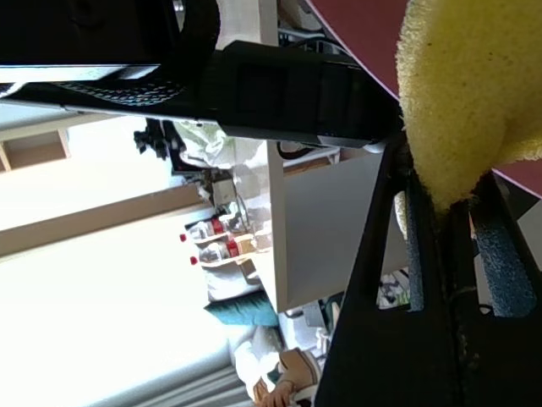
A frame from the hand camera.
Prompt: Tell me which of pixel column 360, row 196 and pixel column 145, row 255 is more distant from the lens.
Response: pixel column 145, row 255

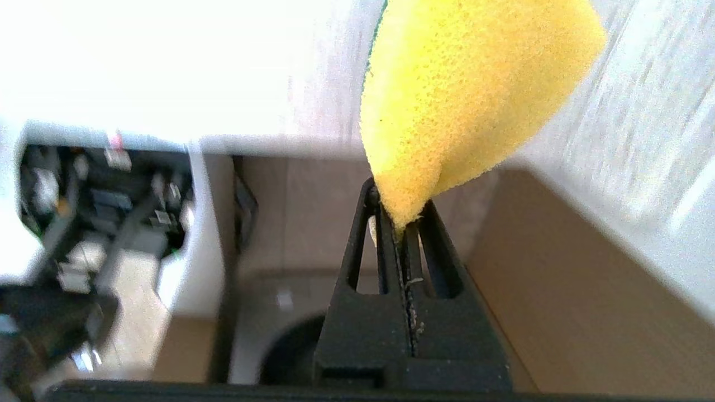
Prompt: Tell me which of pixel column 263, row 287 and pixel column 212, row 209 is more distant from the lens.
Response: pixel column 263, row 287

